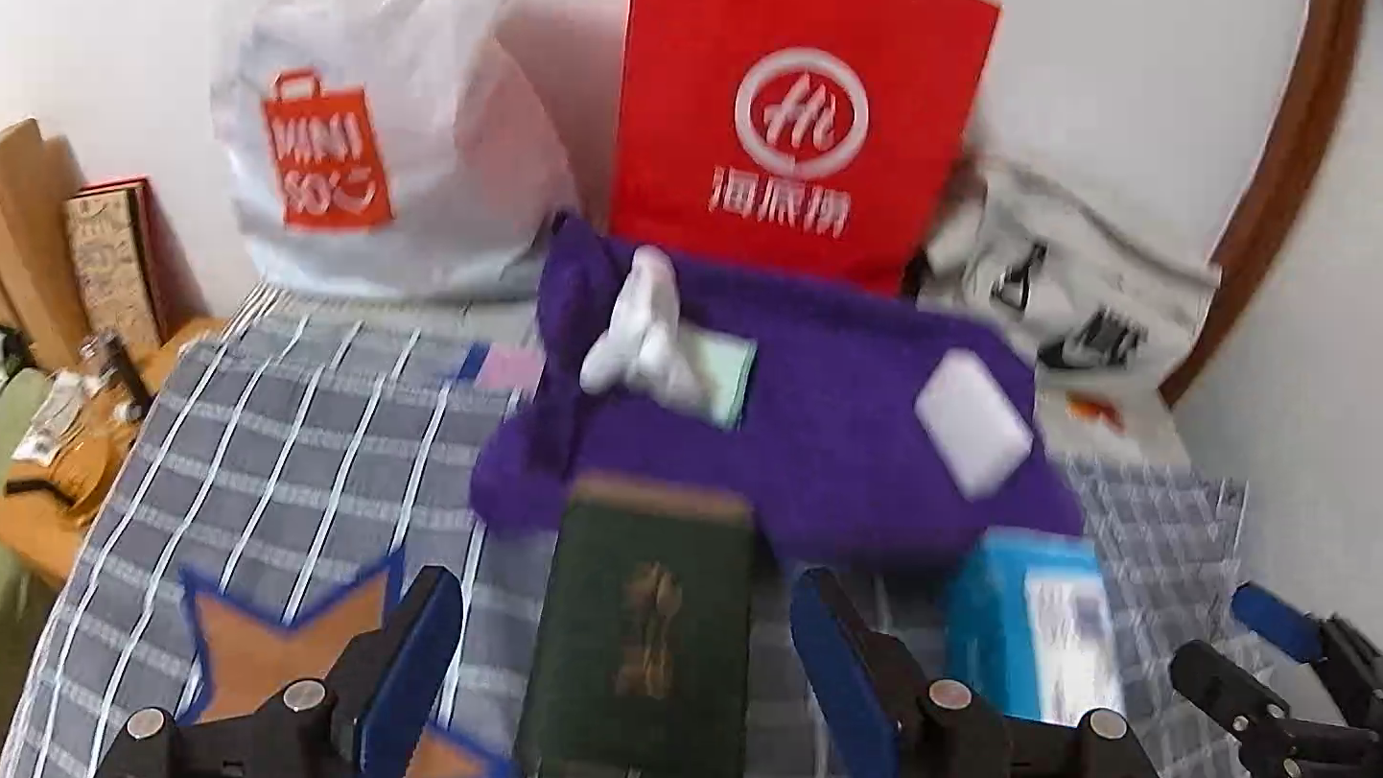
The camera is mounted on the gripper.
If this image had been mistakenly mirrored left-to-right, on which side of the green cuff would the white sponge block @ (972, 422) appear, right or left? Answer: Left.
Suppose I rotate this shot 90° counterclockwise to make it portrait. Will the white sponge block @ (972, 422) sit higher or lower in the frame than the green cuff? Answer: Higher.
